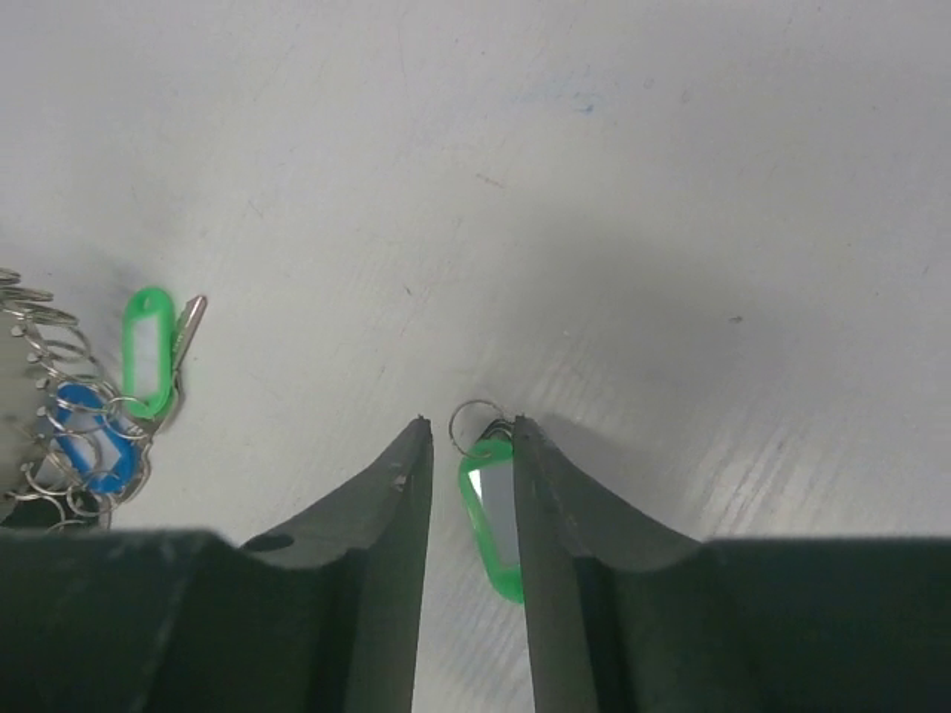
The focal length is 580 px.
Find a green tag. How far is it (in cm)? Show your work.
Location: (150, 311)
Edge pixels: (149, 288), (149, 418)
Size in pixels = 418 - 288 = 130 px
Physical size ≈ 4.8 cm
Depth = focal length · physical size / size in pixels = 580 · 4.8 / 130 = 21.4 cm
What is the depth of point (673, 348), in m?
0.17
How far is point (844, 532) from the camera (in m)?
0.15
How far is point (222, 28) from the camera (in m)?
0.22
